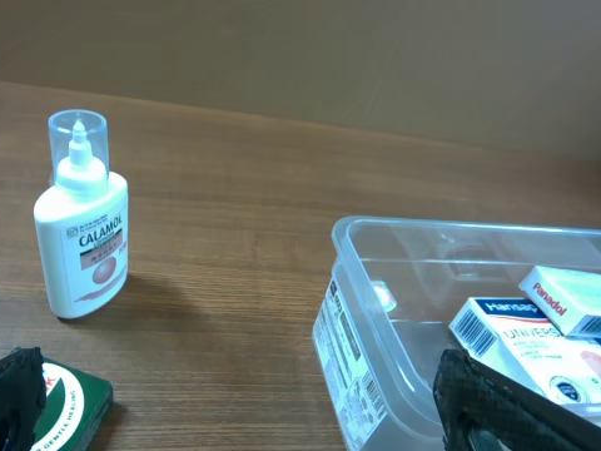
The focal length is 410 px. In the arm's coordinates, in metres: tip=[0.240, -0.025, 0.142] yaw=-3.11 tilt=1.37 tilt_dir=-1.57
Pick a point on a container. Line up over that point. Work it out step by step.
Container: at (415, 263)
Going straight down, the gripper lands: below the picture
Gap right in the picture ~ 0.138 m
Gap up in the picture ~ 0.154 m
Picture right, in the arm's axes = (cos(yaw), sin(yaw)) = (cos(-3.11), sin(-3.11)) = (-1.000, -0.032)
Picture up, in the arm's axes = (-sin(yaw), cos(yaw)) = (0.032, -1.000)
Move = gap right * picture right + gap up * picture up = 0.138 * (-1.000, -0.032) + 0.154 * (0.032, -1.000) = (-0.133, -0.158) m
Goal = tip + move = (0.240, -0.025) + (-0.133, -0.158) = (0.107, -0.183) m
Distance to move = sqrt((-0.133)**2 + (-0.158)**2) = 0.207 m
Lined up before the move (within 0.02 m)? 0.207 >= 0.02, so no
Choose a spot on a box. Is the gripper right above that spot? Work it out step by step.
Box: at (590, 302)
Going straight down, the gripper lands: below the picture
Gap right in the picture ~ 0.255 m
Gap up in the picture ~ 0.131 m
Picture right, in the arm's axes = (cos(yaw), sin(yaw)) = (cos(-3.11), sin(-3.11)) = (-1.000, -0.032)
Picture up, in the arm's axes = (-sin(yaw), cos(yaw)) = (0.032, -1.000)
Move = gap right * picture right + gap up * picture up = 0.255 * (-1.000, -0.032) + 0.131 * (0.032, -1.000) = (-0.251, -0.139) m
Goal = tip + move = (0.240, -0.025) + (-0.251, -0.139) = (-0.011, -0.164) m
Distance to move = sqrt((-0.251)**2 + (-0.139)**2) = 0.287 m
Lined up (within 0.02 m)? 0.287 >= 0.02, so no
